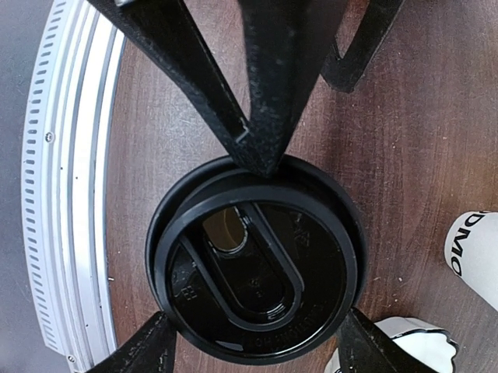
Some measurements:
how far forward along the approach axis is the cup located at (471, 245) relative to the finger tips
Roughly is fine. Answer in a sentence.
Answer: The axial distance from the jaws to the cup located at (471, 245) is 6cm.
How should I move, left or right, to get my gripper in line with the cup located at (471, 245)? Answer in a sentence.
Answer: The cup located at (471, 245) lies to the gripper's right.
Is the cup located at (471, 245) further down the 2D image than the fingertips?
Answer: No.
